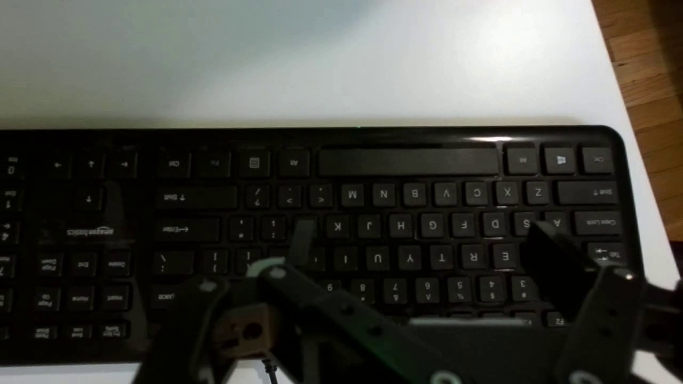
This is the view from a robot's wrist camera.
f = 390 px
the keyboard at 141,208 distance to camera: 0.234m
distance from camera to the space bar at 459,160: 0.242m
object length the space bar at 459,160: 0.111m
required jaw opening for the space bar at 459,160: 0.016m
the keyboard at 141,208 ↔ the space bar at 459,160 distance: 0.194m
